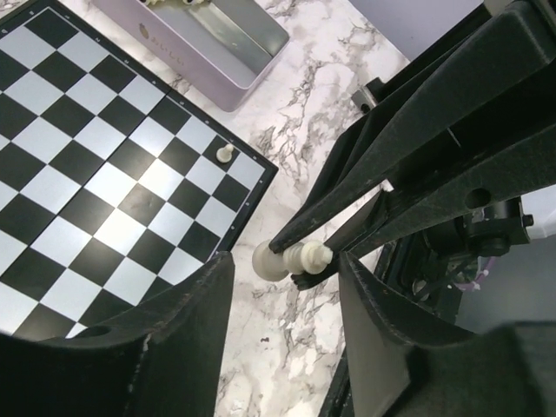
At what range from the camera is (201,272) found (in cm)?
11.9

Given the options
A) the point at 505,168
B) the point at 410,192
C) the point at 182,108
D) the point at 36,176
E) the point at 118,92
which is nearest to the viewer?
the point at 505,168

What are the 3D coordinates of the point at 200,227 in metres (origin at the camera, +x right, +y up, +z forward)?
(-0.075, -0.018, 0.375)

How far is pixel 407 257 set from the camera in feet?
1.632

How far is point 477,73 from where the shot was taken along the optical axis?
12.0cm

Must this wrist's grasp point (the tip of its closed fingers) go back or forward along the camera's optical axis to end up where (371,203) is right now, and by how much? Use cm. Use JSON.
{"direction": "forward", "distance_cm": 3.0}

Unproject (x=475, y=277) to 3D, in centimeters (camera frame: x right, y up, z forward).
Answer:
(29.3, -10.3, 53.6)

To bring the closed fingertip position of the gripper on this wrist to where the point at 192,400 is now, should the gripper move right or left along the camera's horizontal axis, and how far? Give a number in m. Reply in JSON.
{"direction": "left", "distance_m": 0.024}

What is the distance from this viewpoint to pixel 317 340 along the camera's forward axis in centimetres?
41.4

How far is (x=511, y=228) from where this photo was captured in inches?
15.49

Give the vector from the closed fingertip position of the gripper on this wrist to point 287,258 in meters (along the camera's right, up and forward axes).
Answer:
(0.001, 0.000, 0.007)

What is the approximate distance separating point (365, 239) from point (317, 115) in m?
0.380

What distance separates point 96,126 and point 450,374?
377mm

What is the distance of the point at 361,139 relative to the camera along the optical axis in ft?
0.561

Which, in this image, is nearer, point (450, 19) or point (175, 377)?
point (175, 377)

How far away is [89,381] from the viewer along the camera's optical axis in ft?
0.171

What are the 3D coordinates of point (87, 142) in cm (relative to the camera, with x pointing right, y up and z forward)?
(-17.1, 6.0, 35.1)

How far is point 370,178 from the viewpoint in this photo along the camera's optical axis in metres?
0.144

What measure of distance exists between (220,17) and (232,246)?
291mm

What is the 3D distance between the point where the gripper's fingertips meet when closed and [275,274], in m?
0.020

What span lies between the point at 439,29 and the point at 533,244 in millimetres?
408

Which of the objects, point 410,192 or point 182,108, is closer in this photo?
point 410,192

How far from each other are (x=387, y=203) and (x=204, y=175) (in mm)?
260

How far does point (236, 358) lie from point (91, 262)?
0.161 metres

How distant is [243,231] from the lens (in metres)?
0.411

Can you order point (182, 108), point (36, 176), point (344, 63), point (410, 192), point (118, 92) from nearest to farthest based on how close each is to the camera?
point (410, 192) → point (36, 176) → point (118, 92) → point (182, 108) → point (344, 63)

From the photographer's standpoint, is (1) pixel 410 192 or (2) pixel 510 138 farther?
(1) pixel 410 192
